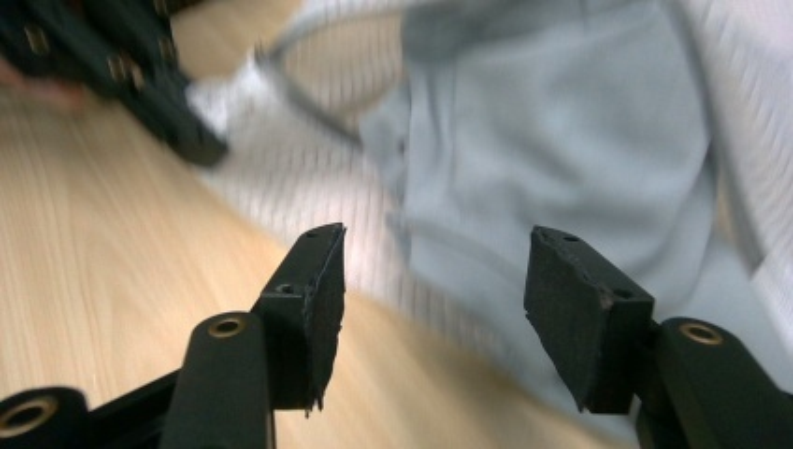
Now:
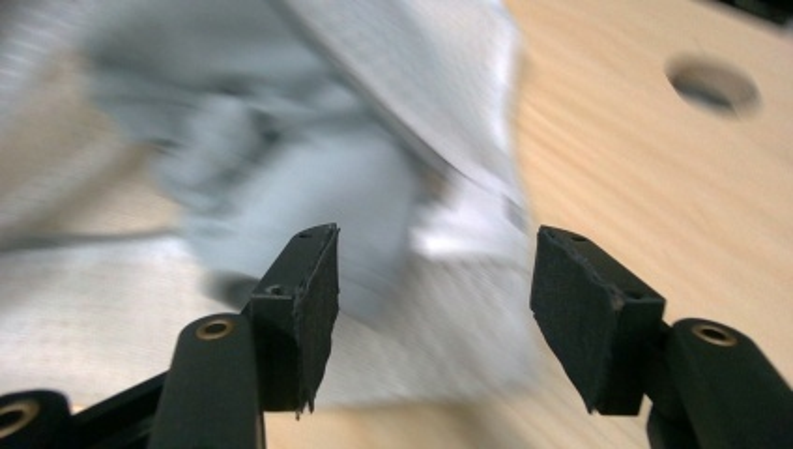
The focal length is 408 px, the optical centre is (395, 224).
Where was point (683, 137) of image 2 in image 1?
out of view
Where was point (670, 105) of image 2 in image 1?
out of view
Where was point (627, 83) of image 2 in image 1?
out of view
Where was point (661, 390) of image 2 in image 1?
on the gripper
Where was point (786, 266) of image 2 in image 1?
out of view
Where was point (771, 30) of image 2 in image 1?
out of view
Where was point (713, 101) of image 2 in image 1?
out of view
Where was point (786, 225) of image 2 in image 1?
out of view
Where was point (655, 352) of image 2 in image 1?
on the gripper
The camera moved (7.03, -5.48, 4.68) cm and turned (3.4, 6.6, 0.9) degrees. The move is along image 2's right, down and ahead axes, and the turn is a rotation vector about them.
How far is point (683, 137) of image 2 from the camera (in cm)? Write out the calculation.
In image 1: out of view, so can't triangulate
Estimated depth ≈ 21.4 cm
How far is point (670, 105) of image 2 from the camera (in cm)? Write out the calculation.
In image 1: out of view, so can't triangulate
Estimated depth ≈ 22.8 cm
